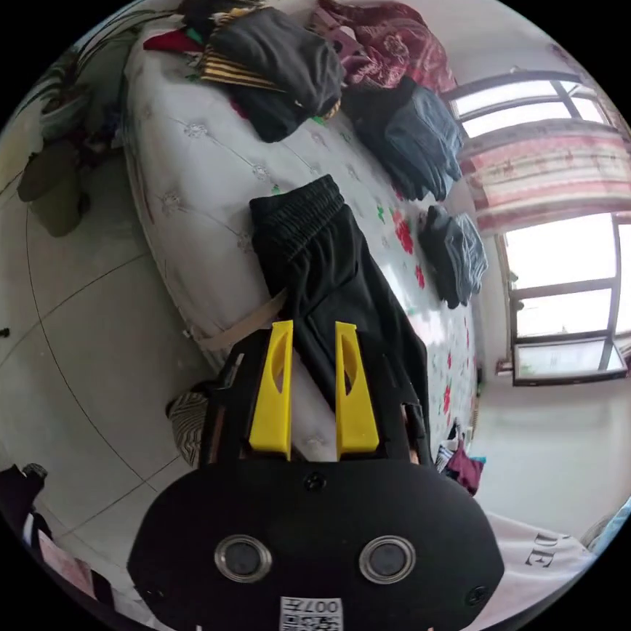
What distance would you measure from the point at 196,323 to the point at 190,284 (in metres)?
0.049

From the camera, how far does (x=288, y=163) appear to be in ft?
0.922

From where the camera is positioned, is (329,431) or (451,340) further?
(451,340)

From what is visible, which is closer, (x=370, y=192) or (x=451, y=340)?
(x=370, y=192)

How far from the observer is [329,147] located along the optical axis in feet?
1.198

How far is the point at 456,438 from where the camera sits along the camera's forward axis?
782mm

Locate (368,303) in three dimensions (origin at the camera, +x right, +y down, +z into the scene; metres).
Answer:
(0.089, -0.021, 0.336)

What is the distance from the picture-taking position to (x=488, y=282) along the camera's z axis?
1.432 metres

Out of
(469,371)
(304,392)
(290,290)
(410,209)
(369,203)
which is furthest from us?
(469,371)

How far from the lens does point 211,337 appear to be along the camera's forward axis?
0.743 feet

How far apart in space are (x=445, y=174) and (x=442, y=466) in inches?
45.62

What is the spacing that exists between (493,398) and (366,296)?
8.077 ft

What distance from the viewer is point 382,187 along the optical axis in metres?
0.512

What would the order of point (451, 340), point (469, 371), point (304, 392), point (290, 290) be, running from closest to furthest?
point (290, 290), point (304, 392), point (451, 340), point (469, 371)

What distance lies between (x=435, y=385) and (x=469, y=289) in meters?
0.398

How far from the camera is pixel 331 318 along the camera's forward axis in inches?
9.80

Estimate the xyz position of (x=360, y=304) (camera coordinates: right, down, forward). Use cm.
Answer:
(7.1, -1.8, 31.6)

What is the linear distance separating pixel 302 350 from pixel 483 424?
7.855ft

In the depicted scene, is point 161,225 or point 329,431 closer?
point 161,225

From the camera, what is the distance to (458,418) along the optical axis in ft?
3.190

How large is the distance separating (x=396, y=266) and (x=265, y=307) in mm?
391

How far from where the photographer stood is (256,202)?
20.2 cm

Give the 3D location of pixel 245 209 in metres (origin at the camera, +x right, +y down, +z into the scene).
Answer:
(-0.085, -0.128, 0.220)
